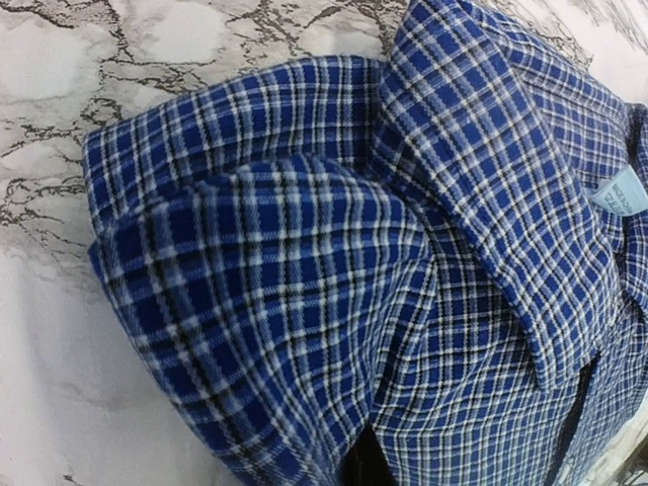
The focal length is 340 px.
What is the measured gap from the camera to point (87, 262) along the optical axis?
0.07 m

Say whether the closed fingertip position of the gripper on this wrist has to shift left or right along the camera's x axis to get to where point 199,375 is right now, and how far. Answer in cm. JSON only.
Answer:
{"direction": "left", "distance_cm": 2.3}

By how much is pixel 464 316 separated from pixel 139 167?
8.7 cm

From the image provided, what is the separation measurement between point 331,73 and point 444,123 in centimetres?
3.3

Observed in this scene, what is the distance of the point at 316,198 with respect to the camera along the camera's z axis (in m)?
0.06

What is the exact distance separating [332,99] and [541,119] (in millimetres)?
53

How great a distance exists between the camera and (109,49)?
6.9cm

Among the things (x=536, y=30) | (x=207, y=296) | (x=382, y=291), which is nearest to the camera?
(x=207, y=296)

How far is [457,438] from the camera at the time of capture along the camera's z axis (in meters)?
0.09

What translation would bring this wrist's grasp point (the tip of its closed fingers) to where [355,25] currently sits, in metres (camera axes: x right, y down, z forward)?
(0.007, -0.125, 0.000)

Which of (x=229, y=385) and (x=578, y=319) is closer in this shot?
(x=229, y=385)

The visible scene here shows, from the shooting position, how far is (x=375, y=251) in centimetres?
7.0

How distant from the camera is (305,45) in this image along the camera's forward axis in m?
0.09

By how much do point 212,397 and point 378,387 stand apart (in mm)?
46

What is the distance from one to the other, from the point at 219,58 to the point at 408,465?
0.13 m

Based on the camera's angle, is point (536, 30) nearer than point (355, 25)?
No

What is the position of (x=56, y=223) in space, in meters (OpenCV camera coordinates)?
(-0.072, -0.007, 0.070)

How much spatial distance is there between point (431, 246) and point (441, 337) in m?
0.02

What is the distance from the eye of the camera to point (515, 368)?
8.6cm

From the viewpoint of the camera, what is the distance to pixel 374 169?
7.9 cm

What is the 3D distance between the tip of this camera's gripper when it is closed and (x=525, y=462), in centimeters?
7.5

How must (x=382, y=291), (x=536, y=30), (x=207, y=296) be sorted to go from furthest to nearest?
(x=536, y=30)
(x=382, y=291)
(x=207, y=296)

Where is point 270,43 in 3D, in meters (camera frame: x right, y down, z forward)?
(-0.017, -0.059, 0.085)

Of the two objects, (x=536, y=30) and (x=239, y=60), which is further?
(x=536, y=30)

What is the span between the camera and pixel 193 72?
7.9cm

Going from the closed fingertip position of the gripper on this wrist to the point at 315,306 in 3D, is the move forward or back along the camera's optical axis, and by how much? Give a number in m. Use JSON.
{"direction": "back", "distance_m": 0.028}

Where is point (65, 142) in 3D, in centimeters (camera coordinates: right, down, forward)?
(-7.0, -2.8, 6.8)
